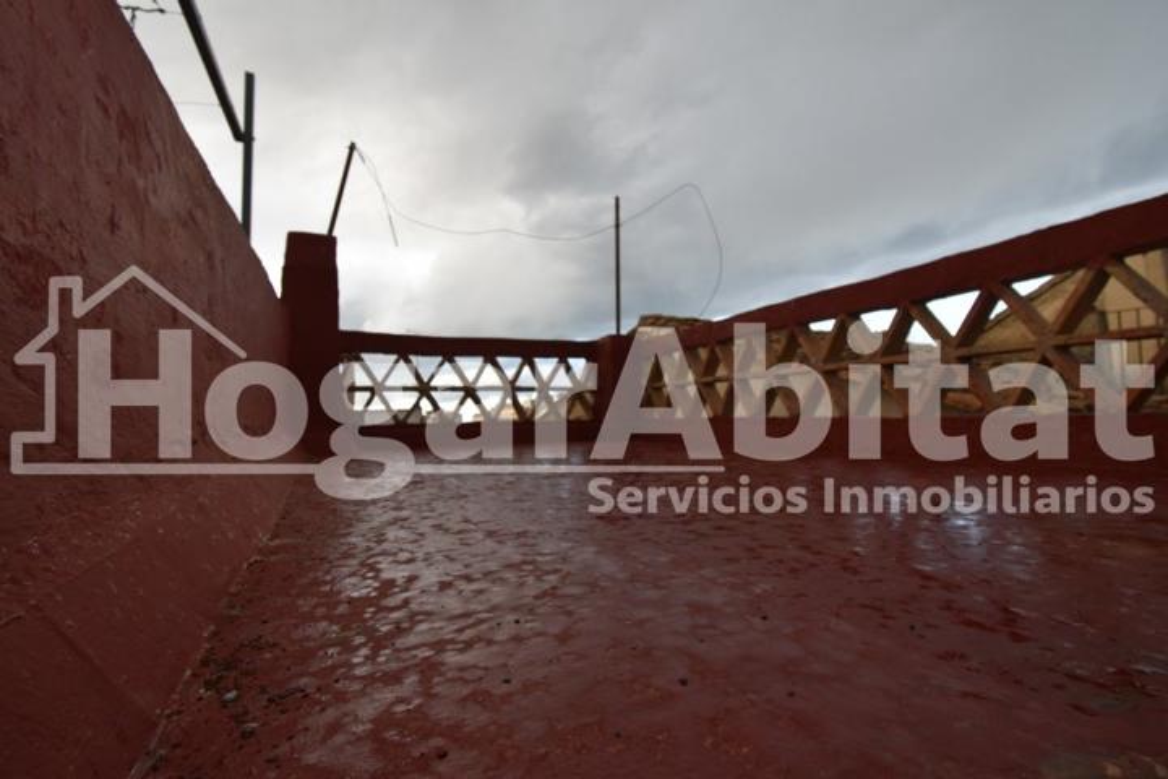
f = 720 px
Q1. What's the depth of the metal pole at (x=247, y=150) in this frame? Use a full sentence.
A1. From where the picture was taken, the metal pole at (x=247, y=150) is about 409.2 cm away.

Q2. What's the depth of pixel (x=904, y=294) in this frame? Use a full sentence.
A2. From where the picture was taken, pixel (x=904, y=294) is about 338.5 cm away.

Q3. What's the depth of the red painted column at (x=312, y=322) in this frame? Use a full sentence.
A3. From where the picture was taken, the red painted column at (x=312, y=322) is about 482.2 cm away.

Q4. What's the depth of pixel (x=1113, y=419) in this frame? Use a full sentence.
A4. From where the picture was taken, pixel (x=1113, y=419) is about 267.3 cm away.

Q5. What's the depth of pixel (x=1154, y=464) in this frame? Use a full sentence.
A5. From where the picture was taken, pixel (x=1154, y=464) is about 258.1 cm away.

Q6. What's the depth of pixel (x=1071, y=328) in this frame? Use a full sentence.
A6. From where the picture was taken, pixel (x=1071, y=328) is about 274.5 cm away.

